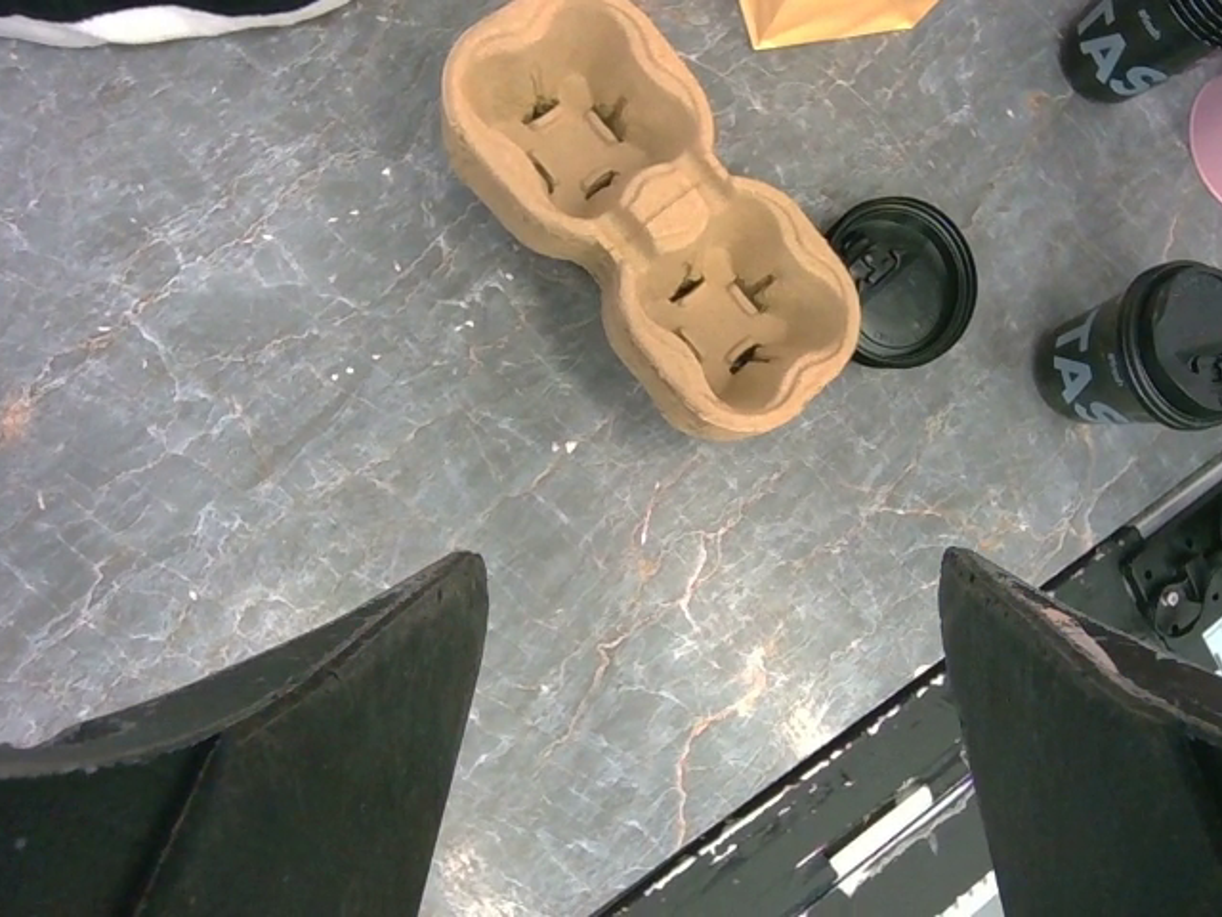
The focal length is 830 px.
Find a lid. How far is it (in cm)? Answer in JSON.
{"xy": [894, 237], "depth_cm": 45.9}
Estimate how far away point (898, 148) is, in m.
0.496
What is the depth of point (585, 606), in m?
0.419
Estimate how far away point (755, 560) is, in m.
0.449
